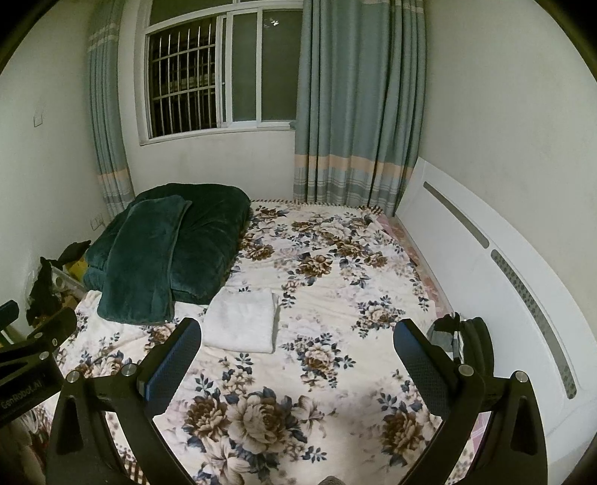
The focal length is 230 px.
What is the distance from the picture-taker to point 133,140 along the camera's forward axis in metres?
1.435

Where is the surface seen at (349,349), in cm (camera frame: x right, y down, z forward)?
(17.2, 35.4, 69.7)

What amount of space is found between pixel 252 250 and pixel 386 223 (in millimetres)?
823

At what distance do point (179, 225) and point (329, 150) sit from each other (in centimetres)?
105.2

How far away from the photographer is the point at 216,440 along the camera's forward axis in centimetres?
41.8

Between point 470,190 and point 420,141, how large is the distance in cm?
63.4

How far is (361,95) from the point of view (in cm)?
122.6

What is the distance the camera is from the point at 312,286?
92.4cm

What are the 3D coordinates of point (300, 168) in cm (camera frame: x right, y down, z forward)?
(1.3, -49.8, 150.2)

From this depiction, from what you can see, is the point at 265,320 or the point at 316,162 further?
the point at 316,162

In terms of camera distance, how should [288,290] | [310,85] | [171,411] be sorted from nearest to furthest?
[171,411] → [288,290] → [310,85]

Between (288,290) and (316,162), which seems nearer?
(288,290)

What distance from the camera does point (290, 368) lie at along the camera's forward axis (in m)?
0.638

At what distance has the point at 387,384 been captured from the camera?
1.920 ft

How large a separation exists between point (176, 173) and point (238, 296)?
4.394ft

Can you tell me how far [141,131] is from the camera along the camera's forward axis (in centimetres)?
144.8

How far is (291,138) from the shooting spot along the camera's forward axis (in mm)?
1473

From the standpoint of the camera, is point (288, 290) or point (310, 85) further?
point (310, 85)

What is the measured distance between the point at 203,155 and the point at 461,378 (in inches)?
71.42

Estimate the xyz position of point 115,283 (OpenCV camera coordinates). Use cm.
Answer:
(-75.4, 16.0, 72.5)

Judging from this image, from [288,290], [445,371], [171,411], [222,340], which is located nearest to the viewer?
[445,371]

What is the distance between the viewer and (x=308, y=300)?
0.867 meters

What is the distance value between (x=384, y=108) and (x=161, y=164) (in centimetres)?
170.2
